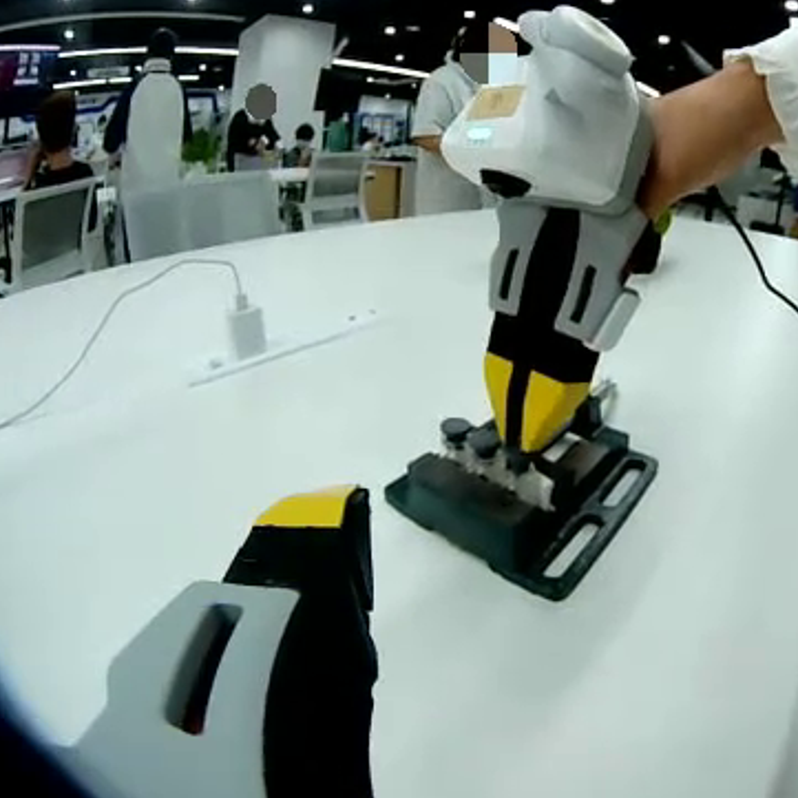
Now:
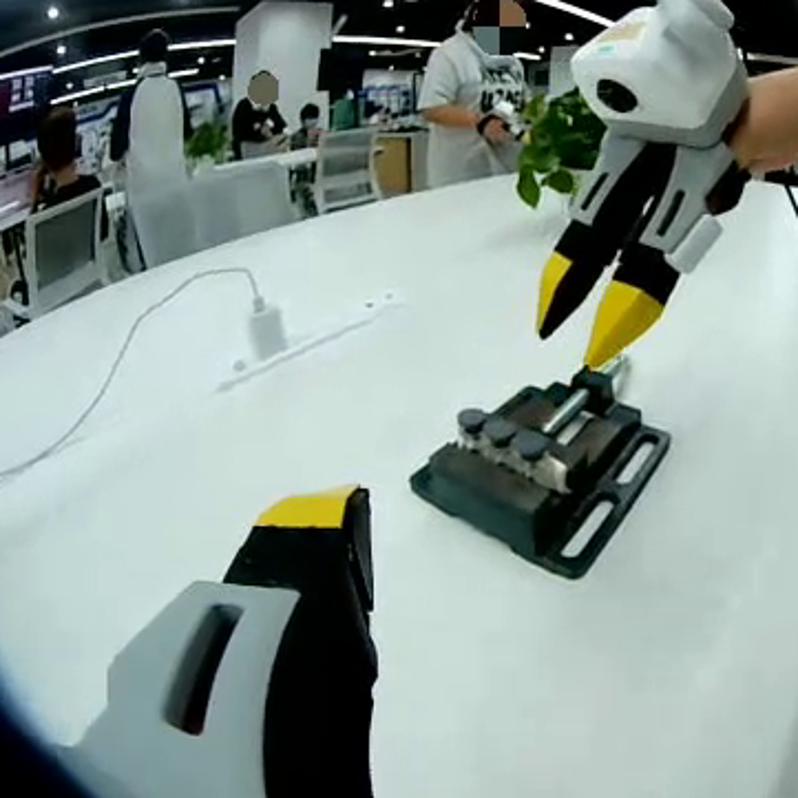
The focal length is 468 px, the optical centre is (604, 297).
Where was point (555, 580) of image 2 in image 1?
[537, 600]
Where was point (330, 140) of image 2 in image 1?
[322, 160]
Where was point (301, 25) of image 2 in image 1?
[304, 43]
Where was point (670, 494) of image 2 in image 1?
[657, 519]
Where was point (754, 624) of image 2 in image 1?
[746, 649]
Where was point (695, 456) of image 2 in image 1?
[681, 484]
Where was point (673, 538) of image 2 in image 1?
[659, 561]
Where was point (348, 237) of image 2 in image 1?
[333, 252]
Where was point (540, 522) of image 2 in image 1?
[521, 539]
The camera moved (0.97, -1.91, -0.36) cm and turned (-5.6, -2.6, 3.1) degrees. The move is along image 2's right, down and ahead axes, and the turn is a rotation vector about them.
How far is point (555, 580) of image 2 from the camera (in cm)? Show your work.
In image 1: (537, 600)
Lens distortion: too large to triangulate
Depth by eye ≈ 22.9 cm
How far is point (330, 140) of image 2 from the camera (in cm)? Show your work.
In image 1: (322, 160)
Lens distortion: too large to triangulate
Depth by eye ≈ 267.5 cm
